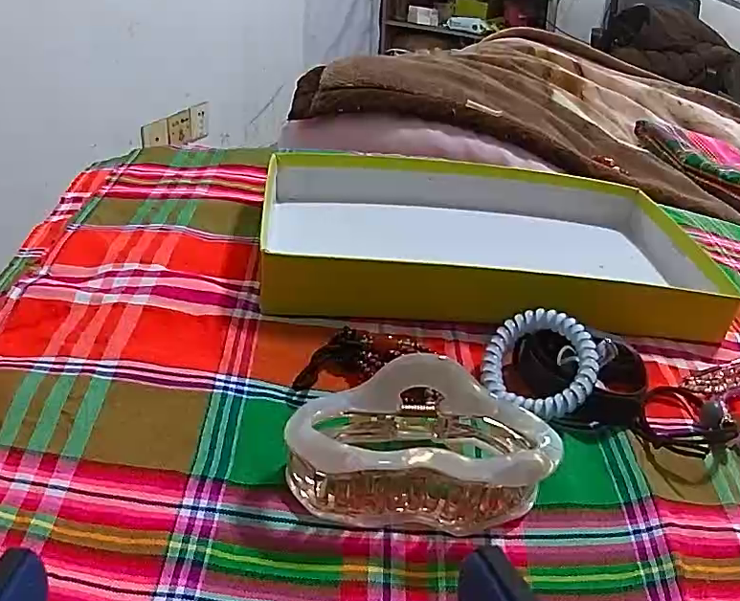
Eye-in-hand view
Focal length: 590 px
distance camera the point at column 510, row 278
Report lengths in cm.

Looks like 27.9 cm.

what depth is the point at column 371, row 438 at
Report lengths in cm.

It's about 18.6 cm away.

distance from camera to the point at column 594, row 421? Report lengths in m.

Its depth is about 0.242 m.

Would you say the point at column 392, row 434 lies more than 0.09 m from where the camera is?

Yep

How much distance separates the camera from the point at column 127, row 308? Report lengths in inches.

I'd estimate 10.5 in.

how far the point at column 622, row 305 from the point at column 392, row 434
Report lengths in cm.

About 17.1 cm, straight-line.

